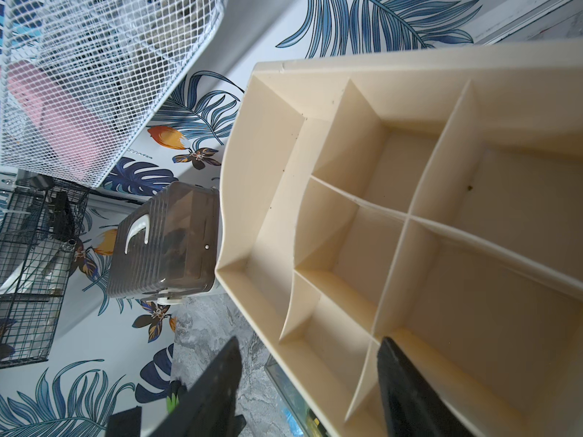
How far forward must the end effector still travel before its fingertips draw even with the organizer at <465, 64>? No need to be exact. Roughly 0.03 metres.
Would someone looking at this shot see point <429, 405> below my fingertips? Yes.
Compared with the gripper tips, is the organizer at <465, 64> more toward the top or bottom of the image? Top.
